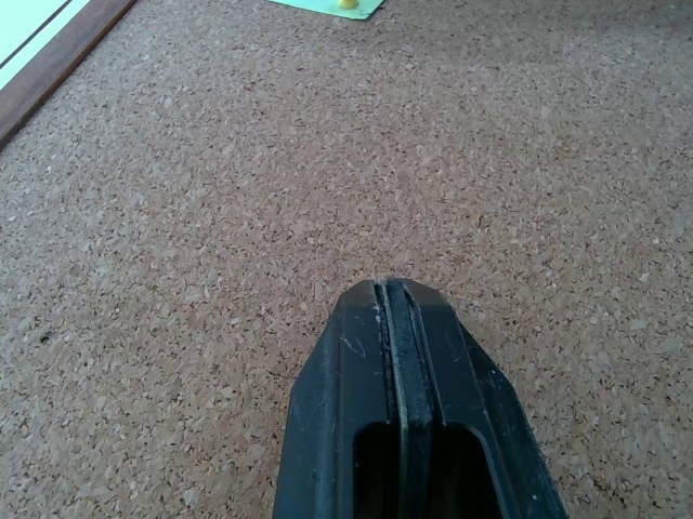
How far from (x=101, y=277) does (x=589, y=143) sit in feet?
0.482

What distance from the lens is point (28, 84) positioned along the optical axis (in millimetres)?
156

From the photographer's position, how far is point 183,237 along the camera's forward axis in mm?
120

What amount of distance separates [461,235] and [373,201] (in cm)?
2.7

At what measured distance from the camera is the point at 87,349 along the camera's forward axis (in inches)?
4.15

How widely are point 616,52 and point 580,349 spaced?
0.114 m

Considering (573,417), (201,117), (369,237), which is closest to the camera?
(573,417)

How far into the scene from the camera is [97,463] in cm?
9.2

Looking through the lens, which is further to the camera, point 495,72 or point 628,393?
point 495,72

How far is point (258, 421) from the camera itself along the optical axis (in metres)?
0.094

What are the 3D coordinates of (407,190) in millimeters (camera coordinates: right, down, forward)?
(18, -20, 124)

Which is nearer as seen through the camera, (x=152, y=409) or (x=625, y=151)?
(x=152, y=409)

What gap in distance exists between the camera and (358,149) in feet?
0.434

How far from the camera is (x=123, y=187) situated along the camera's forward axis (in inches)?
5.14

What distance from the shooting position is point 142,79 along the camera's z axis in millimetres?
156

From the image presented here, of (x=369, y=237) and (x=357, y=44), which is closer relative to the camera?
(x=369, y=237)

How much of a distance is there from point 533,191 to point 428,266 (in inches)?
1.56

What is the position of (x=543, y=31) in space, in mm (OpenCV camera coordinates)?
(73, -85, 155)

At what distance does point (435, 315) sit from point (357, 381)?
0.074 feet

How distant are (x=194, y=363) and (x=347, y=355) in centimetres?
5.0

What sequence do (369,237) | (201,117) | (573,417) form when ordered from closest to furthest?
(573,417), (369,237), (201,117)

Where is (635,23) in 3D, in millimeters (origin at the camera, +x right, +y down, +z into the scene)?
(106, -88, 154)

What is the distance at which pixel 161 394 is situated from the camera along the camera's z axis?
0.324ft
